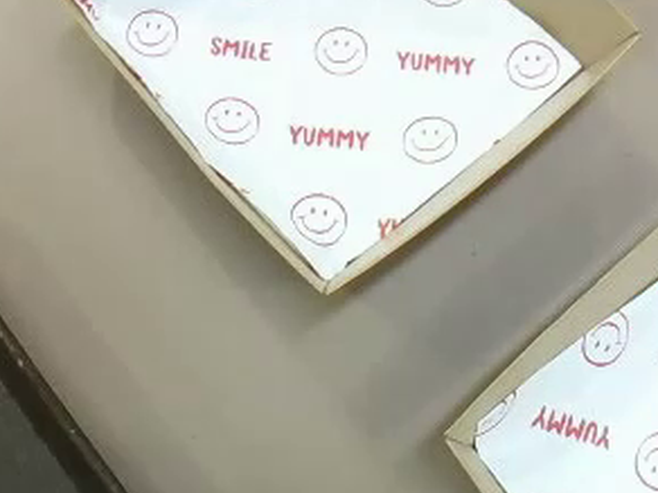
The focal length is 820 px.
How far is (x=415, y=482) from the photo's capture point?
9.38 inches

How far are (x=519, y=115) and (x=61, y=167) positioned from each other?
0.16m

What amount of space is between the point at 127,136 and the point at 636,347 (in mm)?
182

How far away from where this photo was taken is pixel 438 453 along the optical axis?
240 mm

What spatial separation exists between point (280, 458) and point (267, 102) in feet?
0.38

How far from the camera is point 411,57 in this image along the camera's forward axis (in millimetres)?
275

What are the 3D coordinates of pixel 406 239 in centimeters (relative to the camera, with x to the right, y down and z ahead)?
(2.5, -0.2, 25.8)

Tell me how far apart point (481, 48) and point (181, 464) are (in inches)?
6.74

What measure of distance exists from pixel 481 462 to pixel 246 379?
0.08 m

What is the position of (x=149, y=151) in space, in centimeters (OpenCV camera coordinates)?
(-6.0, -3.3, 27.0)

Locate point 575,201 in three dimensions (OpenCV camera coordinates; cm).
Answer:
(8.1, -1.6, 26.1)

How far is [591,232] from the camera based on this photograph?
0.846 feet

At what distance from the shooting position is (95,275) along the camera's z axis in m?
0.26

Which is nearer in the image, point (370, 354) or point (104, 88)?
point (370, 354)

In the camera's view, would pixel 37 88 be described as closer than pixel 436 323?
No

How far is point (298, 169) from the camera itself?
0.26m

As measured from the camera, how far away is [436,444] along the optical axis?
24.1 cm

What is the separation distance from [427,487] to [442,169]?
100 millimetres

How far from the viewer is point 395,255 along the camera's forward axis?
0.846ft

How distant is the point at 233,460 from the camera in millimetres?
241
